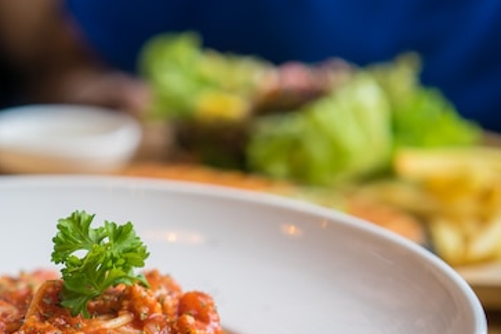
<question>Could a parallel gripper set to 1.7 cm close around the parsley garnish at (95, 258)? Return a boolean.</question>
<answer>false</answer>
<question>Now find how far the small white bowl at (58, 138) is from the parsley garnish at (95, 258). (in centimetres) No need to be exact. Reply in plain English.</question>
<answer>Around 35 cm.</answer>
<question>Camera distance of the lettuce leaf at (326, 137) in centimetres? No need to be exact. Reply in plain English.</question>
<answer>Depth: 74 cm.</answer>
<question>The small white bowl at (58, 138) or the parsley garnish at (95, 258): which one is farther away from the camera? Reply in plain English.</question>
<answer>The small white bowl is the more distant one.</answer>
